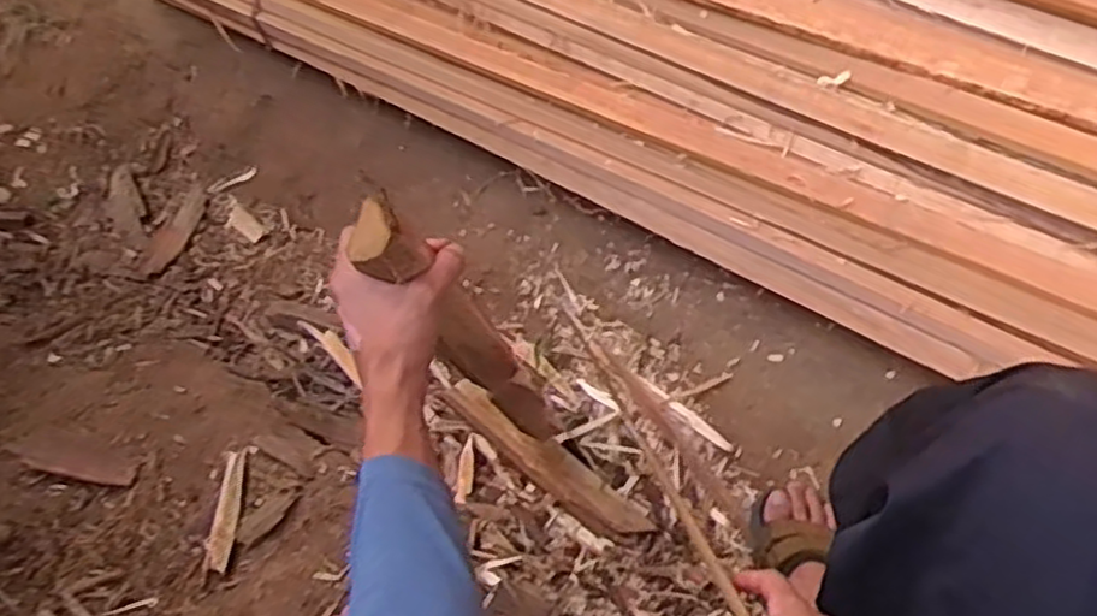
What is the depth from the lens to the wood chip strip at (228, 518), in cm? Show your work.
Edge pixels: (244, 448), (212, 570)
Real size parallel to the image plane ≈ 13.7 cm
Size in pixels = √((244 − 212)² + (570 − 448)²) = 126 px
Focal length ≈ 850 px
Distance from the camera = focal length × real size ÷ size in pixels = 850 × 13.7 ÷ 126 = 92.4 cm
